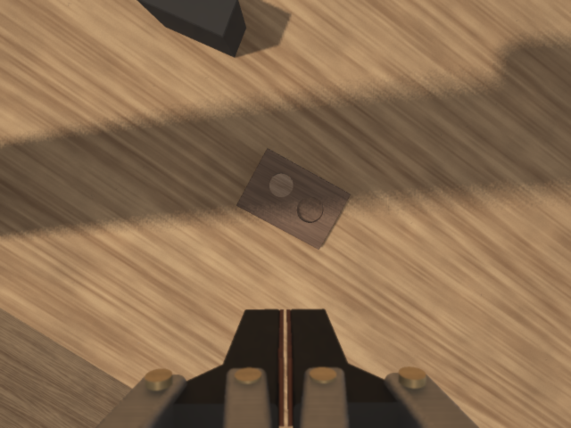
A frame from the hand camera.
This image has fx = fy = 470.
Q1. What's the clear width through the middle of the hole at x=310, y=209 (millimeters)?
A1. ~23mm

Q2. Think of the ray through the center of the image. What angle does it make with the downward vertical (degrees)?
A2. ~10°

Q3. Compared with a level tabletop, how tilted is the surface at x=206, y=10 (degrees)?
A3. ~0°

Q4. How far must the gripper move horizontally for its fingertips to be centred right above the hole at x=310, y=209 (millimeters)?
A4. ~30mm

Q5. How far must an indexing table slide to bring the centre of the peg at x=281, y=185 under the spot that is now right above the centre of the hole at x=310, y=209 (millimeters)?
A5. ~33mm

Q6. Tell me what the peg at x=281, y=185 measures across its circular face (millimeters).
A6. ~20mm

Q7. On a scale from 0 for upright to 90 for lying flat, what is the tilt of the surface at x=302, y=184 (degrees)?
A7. ~90°

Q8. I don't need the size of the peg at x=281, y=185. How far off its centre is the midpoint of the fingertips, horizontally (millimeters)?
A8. ~8mm

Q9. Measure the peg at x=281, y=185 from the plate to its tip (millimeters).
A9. ~9mm

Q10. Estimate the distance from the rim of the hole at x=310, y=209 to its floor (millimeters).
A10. ~6mm

